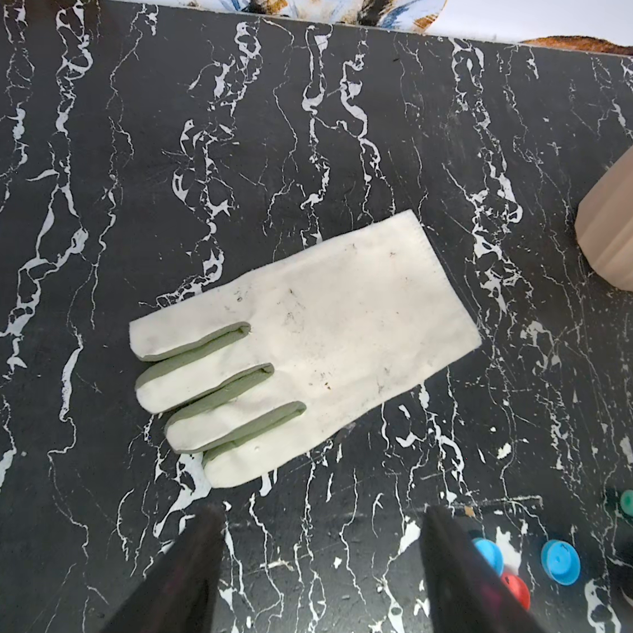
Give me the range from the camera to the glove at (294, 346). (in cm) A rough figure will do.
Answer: The depth is 29 cm.
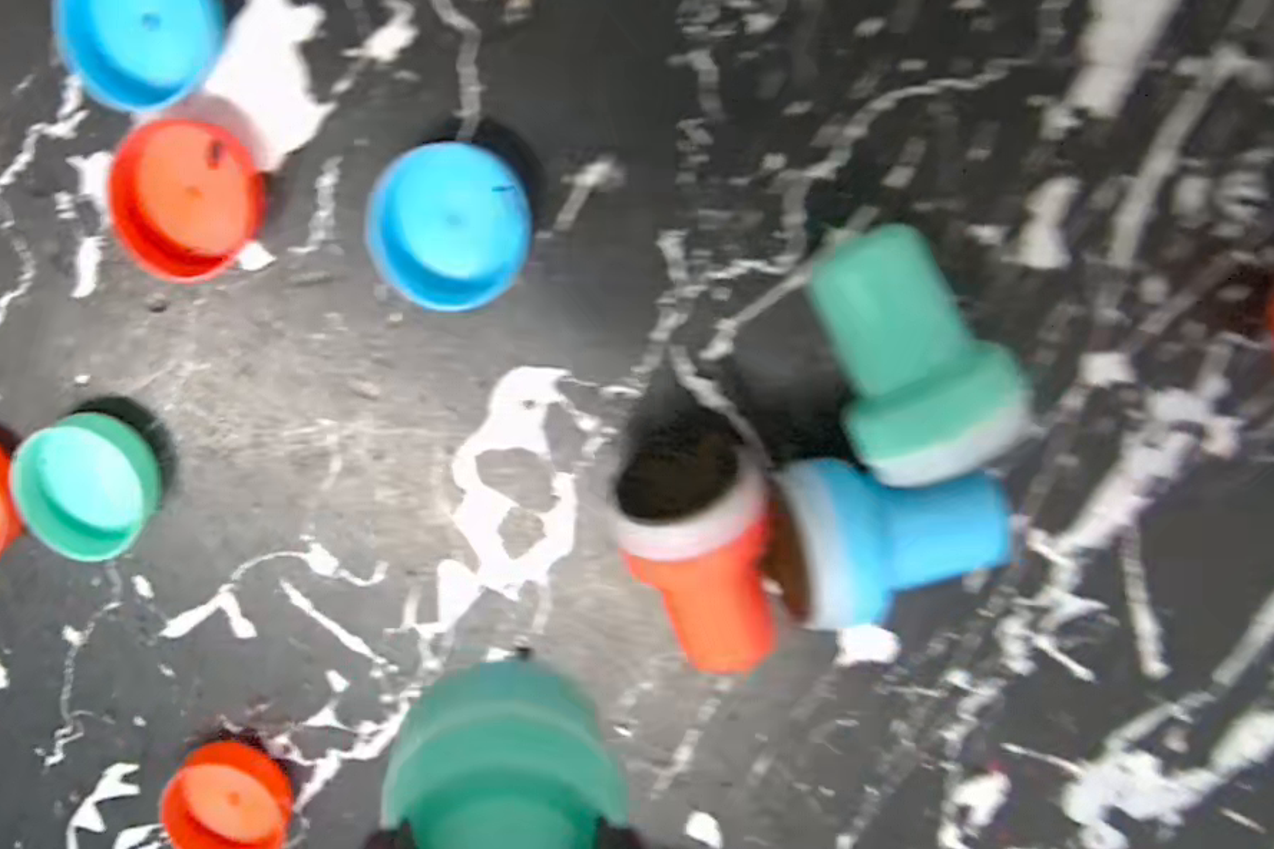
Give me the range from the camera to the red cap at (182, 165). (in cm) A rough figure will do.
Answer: The depth is 17 cm.
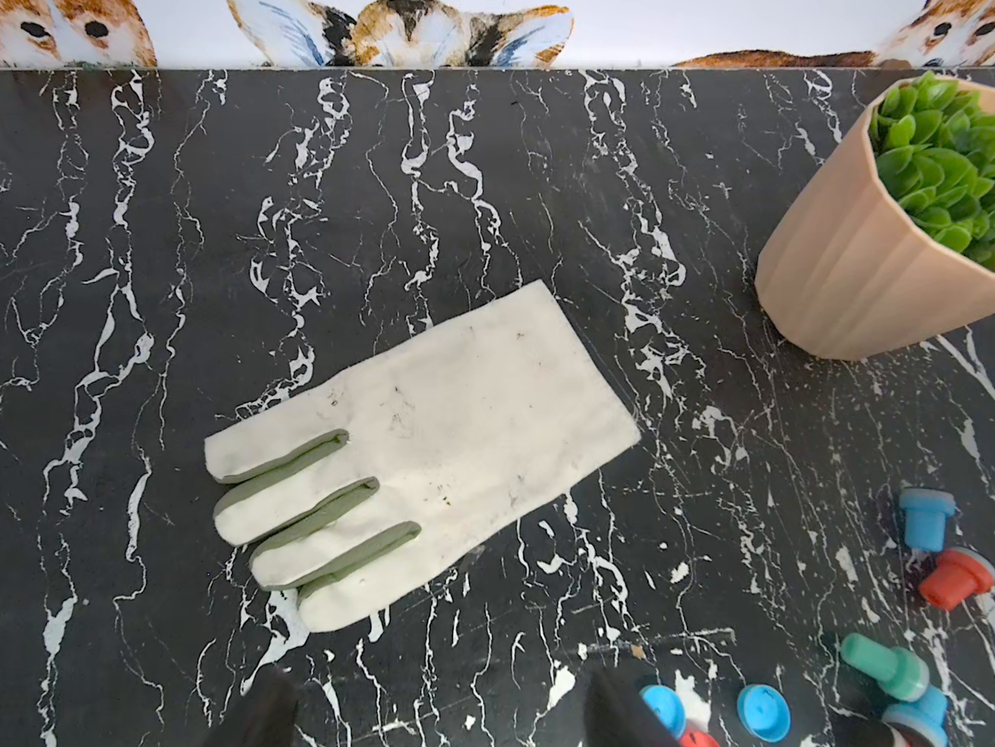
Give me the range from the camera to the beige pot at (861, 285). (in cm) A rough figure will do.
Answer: The depth is 30 cm.
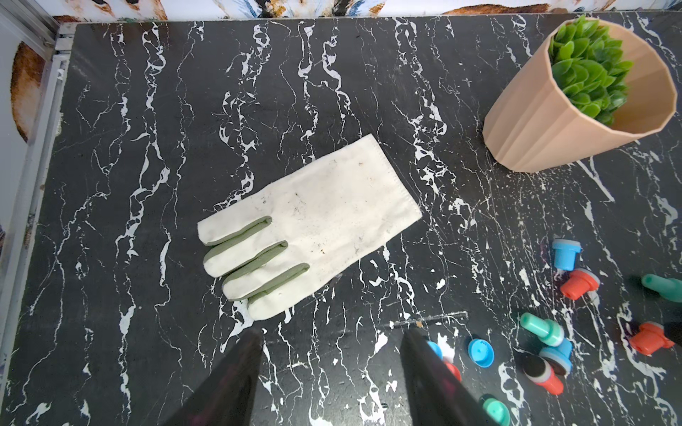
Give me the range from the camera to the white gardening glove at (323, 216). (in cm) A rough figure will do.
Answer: The depth is 30 cm.
